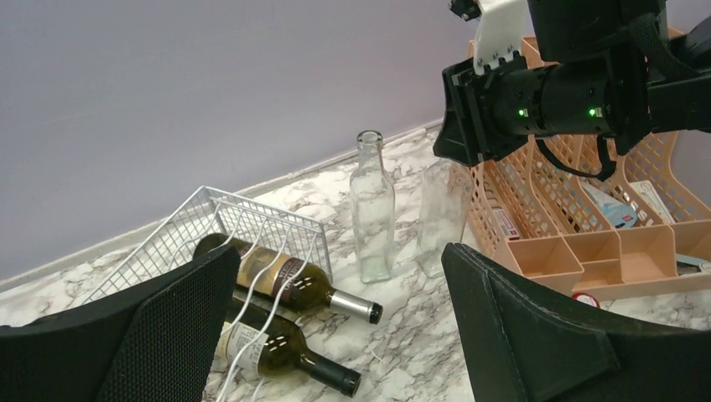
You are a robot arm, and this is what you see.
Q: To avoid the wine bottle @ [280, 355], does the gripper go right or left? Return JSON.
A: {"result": "right"}
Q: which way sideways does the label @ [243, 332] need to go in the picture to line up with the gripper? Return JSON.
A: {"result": "right"}
